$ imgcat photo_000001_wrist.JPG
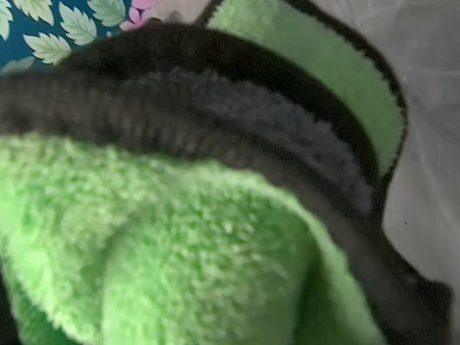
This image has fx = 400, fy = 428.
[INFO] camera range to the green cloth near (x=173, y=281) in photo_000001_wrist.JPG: 5.7 cm.
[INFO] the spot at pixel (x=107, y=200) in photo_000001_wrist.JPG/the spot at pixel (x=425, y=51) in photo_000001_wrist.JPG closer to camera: The spot at pixel (x=107, y=200) in photo_000001_wrist.JPG.
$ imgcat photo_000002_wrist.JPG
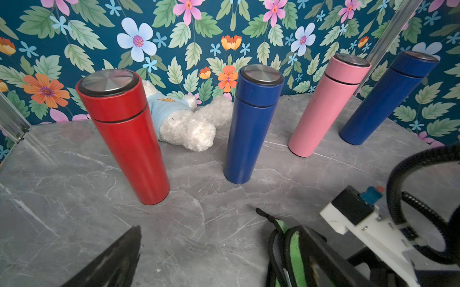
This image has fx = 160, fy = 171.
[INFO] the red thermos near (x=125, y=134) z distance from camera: 19.6 cm.
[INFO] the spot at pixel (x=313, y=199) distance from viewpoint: 34.7 cm.
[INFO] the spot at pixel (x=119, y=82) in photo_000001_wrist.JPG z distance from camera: 6.0 cm.
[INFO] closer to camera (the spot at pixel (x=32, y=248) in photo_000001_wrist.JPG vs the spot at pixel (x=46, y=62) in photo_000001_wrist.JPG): The spot at pixel (x=32, y=248) in photo_000001_wrist.JPG.
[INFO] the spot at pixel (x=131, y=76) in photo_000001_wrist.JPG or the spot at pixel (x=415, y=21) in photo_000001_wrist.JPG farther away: The spot at pixel (x=415, y=21) in photo_000001_wrist.JPG.
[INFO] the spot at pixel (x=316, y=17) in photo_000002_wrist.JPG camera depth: 49.7 cm.
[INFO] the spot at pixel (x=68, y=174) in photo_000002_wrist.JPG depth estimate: 34.3 cm.
